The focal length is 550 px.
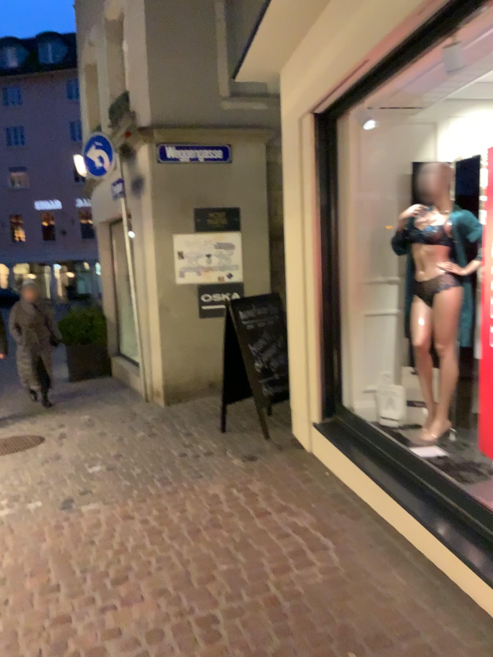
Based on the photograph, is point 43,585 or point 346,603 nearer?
point 346,603

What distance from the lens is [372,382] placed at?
4043mm

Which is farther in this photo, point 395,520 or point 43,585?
point 395,520

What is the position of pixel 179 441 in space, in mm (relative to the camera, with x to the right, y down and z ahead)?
(-588, 1077, 4918)

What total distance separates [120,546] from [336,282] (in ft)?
7.52

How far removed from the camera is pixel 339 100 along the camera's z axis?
3.43 m

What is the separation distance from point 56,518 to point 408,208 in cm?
300

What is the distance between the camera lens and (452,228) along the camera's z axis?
340 centimetres

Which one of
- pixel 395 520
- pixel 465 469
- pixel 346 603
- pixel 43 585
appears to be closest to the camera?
pixel 346 603

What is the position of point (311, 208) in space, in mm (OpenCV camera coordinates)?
(477, -828, 4008)

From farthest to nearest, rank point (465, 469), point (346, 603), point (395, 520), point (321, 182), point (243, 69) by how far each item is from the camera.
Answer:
1. point (243, 69)
2. point (321, 182)
3. point (465, 469)
4. point (395, 520)
5. point (346, 603)

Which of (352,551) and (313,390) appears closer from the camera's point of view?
(352,551)

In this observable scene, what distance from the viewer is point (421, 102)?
3701mm

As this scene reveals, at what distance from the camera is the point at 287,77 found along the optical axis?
4.15m

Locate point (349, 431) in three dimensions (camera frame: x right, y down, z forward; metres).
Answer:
(0.71, 0.75, 3.75)

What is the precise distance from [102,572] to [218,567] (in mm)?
576

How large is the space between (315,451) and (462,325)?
52.7 inches

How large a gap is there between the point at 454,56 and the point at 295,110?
142 centimetres

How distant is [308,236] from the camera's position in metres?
4.05

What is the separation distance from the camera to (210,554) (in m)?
2.77

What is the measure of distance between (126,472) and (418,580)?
248 cm

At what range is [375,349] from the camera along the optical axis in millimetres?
4023

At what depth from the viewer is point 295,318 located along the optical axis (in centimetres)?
439
